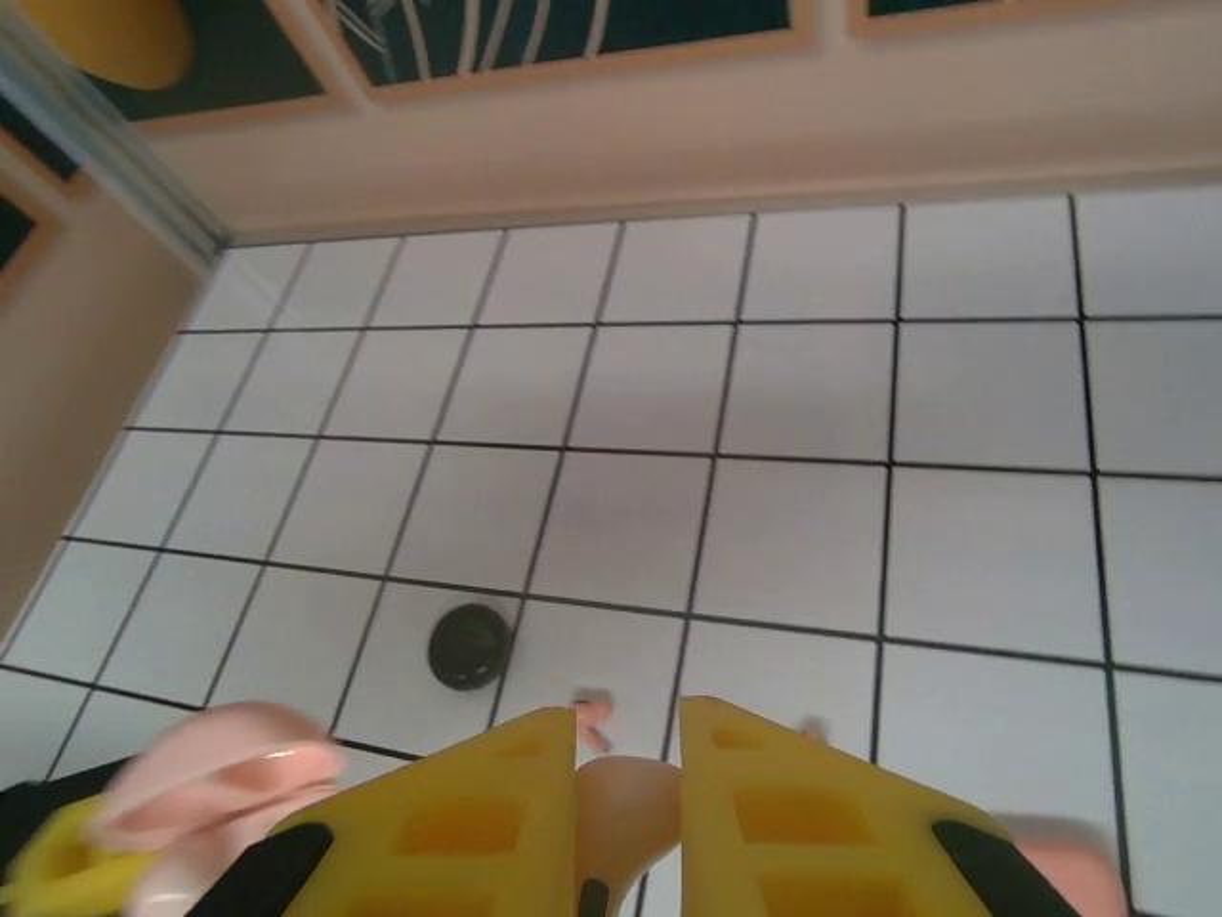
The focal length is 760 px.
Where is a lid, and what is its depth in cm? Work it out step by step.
Location: (231, 759)
Edges: (97, 813), (317, 726)
Span in the image = √((317 − 97)² + (813 − 726)²) = 237 px
Actual span ≈ 4.4 cm
Depth = focal length × actual span ÷ span in the image = 760 × 4.4 ÷ 237 = 14.1 cm
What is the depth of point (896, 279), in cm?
47.9
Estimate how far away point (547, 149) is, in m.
0.58
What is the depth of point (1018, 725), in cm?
34.3
